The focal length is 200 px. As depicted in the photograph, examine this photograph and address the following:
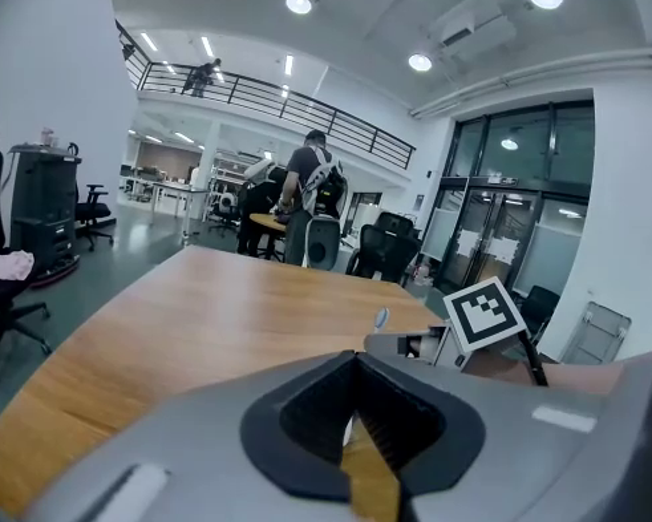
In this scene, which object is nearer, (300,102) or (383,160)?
(300,102)

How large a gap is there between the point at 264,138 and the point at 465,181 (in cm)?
529.4

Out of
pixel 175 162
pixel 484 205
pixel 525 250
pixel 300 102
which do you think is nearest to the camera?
pixel 525 250

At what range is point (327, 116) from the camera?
4.629 metres

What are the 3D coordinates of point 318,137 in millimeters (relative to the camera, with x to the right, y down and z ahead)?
(-87, -1039, 1531)

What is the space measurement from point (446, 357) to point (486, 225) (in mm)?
4494

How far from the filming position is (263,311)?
50.4 cm

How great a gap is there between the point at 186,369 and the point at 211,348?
0.066 meters

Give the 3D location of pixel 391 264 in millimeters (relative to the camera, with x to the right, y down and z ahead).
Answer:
(547, 35, 1626)

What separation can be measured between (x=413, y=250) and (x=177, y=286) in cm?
158.6

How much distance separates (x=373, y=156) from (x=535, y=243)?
4.392m

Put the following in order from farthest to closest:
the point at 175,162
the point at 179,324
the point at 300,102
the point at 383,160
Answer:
the point at 175,162 > the point at 383,160 > the point at 300,102 > the point at 179,324

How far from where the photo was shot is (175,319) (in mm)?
365

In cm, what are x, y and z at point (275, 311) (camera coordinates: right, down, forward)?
(-13.4, 13.3, 52.1)

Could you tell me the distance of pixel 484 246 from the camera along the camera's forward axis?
3.311 meters

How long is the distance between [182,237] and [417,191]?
5.587m

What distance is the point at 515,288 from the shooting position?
8.549ft

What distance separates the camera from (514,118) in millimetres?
2605

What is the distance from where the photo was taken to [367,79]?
428.1cm

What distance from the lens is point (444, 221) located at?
4.471m

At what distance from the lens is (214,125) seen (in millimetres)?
3815

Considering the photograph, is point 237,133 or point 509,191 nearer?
point 509,191

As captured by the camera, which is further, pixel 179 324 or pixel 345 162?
pixel 345 162
